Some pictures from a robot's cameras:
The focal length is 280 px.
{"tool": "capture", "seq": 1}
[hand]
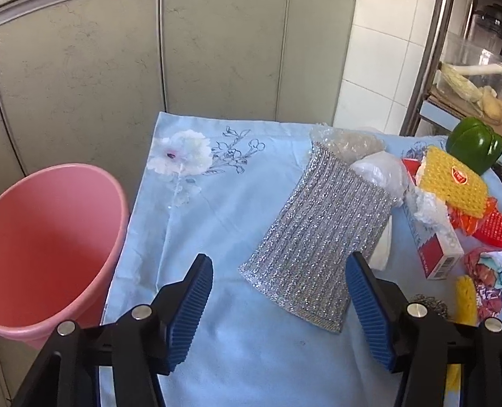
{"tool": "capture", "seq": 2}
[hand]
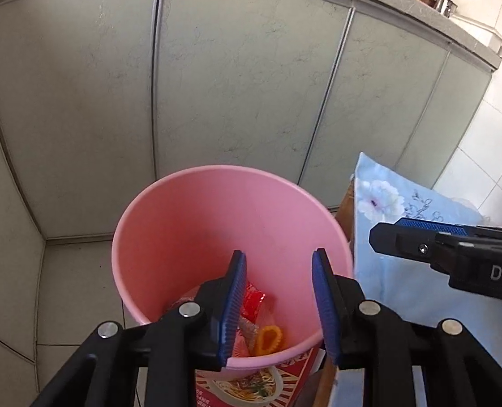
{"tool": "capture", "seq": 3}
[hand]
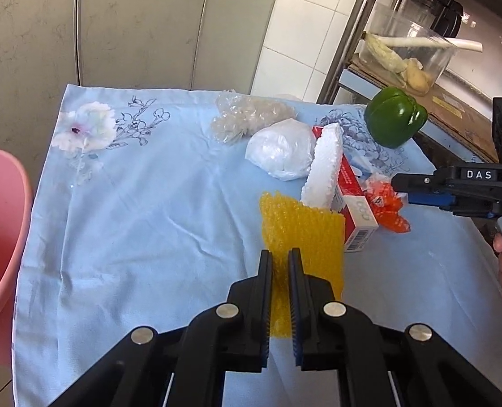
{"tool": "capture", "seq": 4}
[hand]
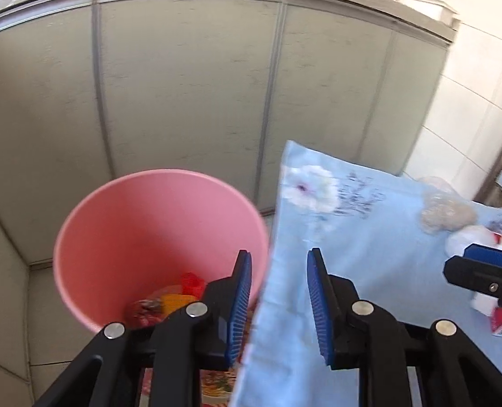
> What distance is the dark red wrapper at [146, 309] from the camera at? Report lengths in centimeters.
36.7 cm
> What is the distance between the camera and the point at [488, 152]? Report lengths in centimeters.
73.9 cm
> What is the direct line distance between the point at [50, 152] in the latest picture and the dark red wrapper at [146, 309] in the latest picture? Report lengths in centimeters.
41.1 cm
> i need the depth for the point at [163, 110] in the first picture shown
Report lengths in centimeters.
64.8 cm
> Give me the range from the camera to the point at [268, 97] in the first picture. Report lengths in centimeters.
85.3 cm
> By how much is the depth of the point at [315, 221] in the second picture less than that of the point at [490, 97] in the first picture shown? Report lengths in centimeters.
12.0 cm
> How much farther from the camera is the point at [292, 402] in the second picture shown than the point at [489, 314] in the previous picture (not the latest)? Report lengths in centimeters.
12.1 cm
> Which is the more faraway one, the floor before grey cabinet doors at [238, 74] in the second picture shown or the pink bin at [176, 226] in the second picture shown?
The floor before grey cabinet doors
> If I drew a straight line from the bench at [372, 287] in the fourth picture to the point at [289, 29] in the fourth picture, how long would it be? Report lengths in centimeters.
56.3 cm
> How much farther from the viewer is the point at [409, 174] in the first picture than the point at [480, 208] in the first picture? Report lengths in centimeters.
5.9 cm
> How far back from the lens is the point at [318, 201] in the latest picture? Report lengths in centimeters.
33.3 cm
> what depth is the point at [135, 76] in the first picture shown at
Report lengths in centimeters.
54.7 cm
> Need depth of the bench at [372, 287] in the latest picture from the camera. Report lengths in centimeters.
24.5 cm
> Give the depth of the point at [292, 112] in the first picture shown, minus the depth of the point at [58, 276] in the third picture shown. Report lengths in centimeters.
81.2 cm
